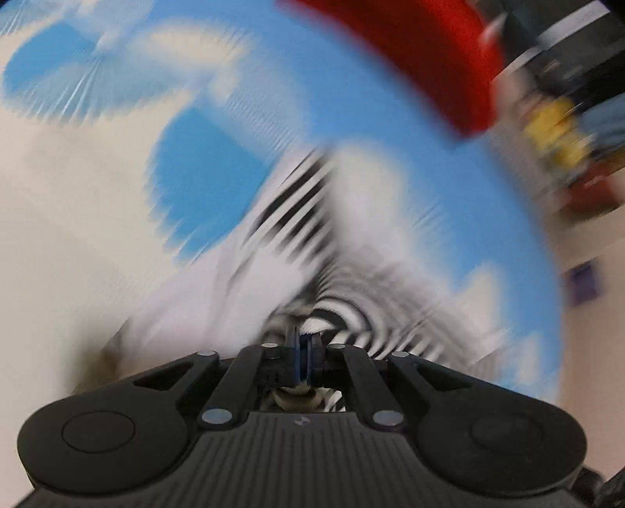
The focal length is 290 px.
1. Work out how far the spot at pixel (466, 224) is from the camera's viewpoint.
Approximately 475 mm.
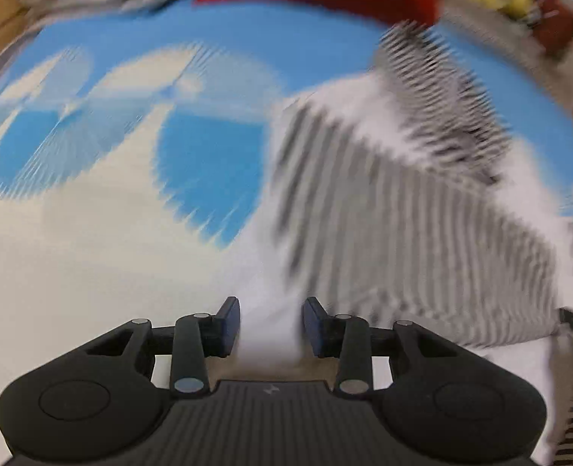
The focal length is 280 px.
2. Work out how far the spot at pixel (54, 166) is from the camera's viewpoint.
Approximately 232 mm.
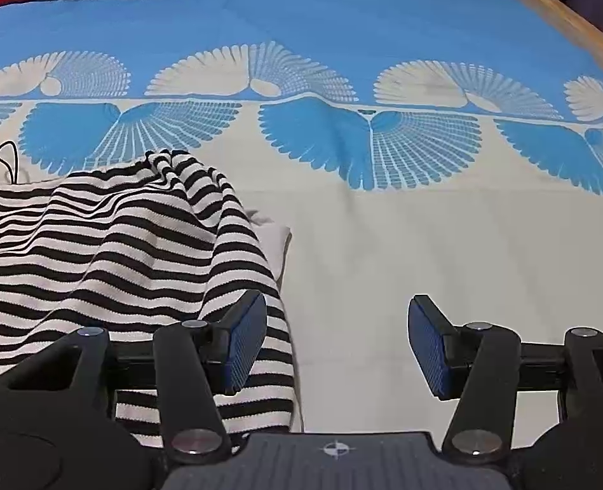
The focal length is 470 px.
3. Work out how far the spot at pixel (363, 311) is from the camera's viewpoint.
Approximately 341 mm.
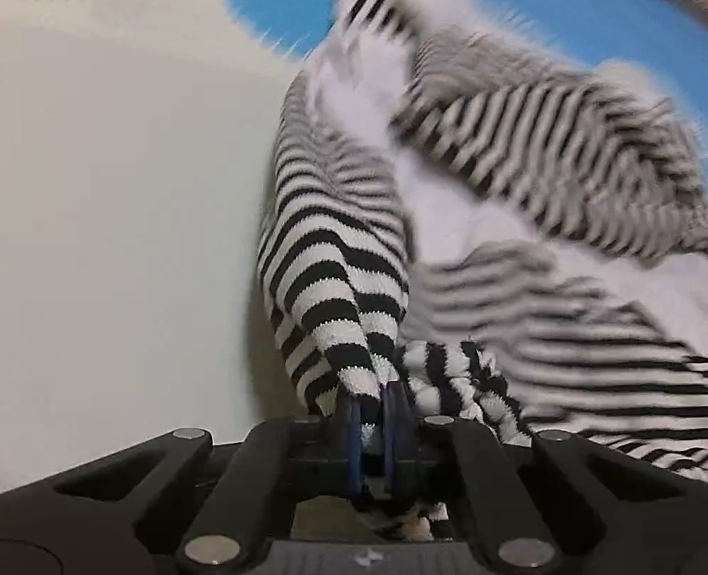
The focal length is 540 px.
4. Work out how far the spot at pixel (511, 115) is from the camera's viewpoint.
Approximately 412 mm.
